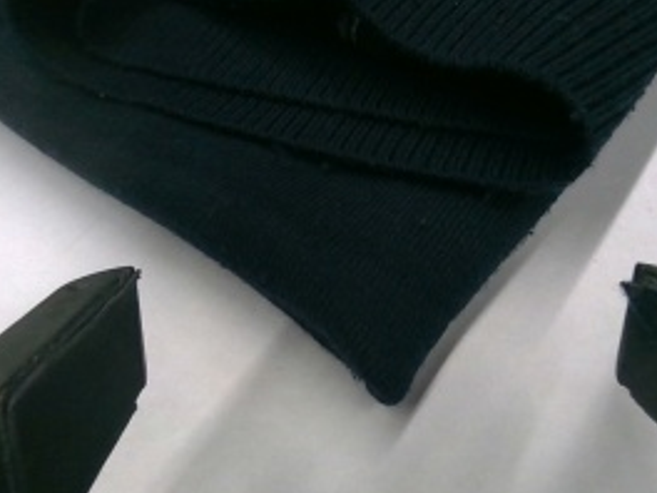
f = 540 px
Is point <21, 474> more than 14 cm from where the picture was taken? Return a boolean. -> false
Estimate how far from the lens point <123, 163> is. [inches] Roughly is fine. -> Maybe 5 in.
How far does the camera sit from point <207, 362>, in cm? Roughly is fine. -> I'd estimate 13 cm.
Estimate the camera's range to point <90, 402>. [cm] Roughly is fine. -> Point <90, 402> sits about 7 cm away.
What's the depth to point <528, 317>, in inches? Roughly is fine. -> The camera is 5 in from point <528, 317>.
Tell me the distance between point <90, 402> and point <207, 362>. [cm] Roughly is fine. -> About 6 cm, straight-line.
